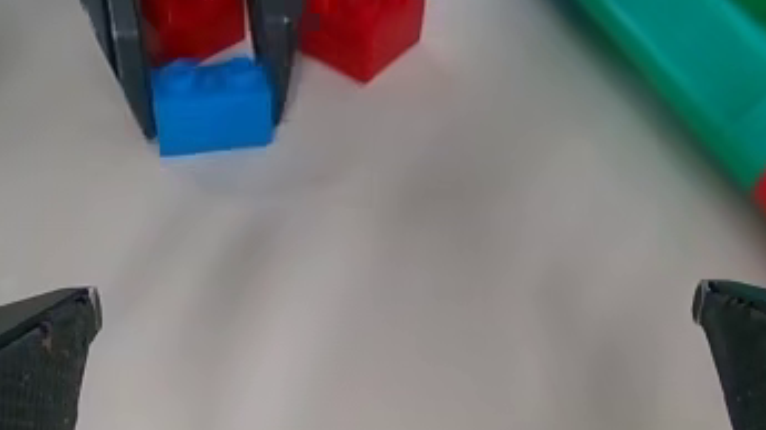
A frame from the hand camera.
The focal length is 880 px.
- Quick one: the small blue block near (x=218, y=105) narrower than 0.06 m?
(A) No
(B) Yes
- B
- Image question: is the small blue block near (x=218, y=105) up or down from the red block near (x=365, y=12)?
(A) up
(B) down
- B
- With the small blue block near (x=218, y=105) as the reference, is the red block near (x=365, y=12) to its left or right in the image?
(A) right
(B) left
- A
